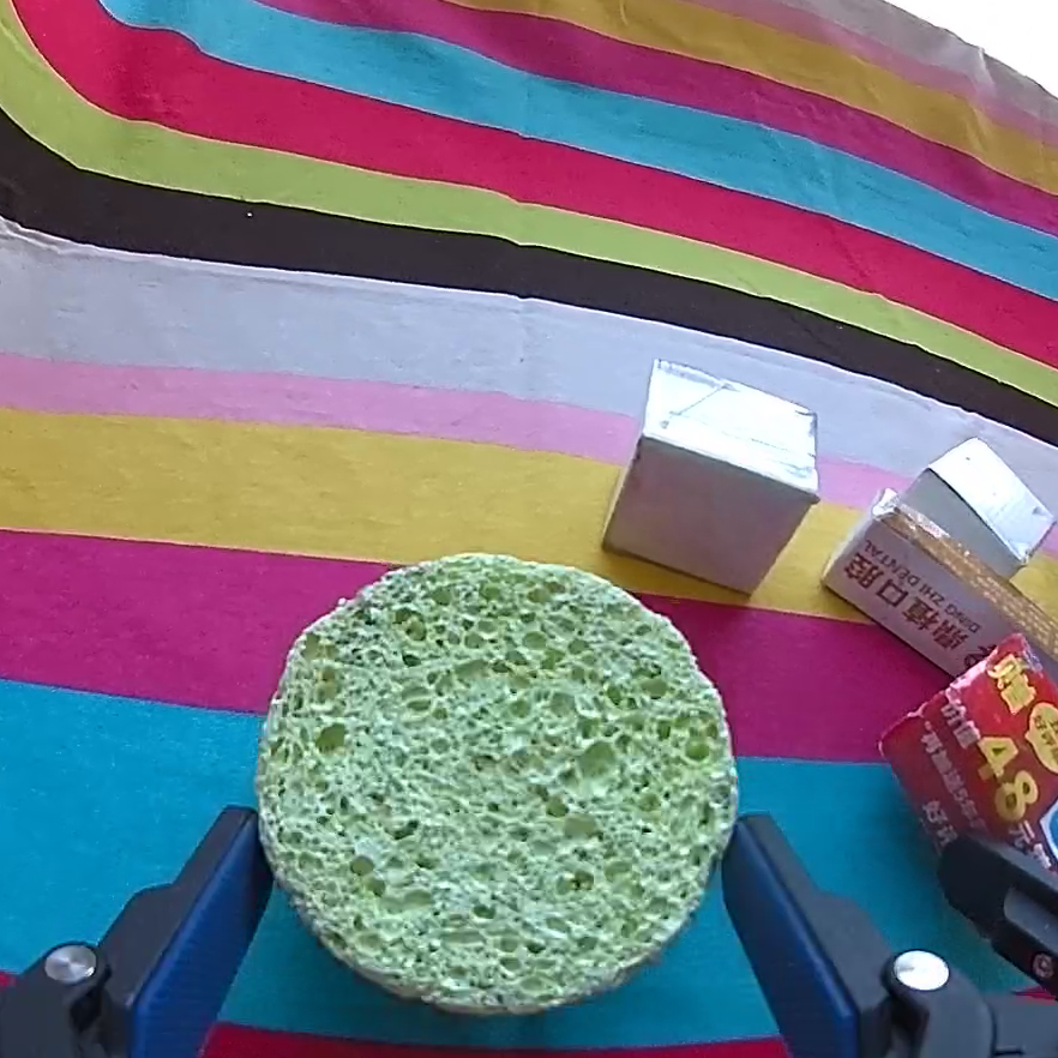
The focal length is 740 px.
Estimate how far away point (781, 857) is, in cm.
9.8
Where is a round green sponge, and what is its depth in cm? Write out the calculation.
Pixel: (496, 780)
Endpoints: (266, 715), (721, 855)
Size in pixels = sqrt((721 - 266)**2 + (855 - 715)**2) = 476 px
Actual size ~ 7.5 cm
Distance from the camera = focal length * actual size / size in pixels = 740 * 7.5 / 476 = 11.7 cm
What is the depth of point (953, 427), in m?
0.26
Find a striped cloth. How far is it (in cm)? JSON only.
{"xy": [10, 474], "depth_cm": 16.8}
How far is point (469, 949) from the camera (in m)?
0.10
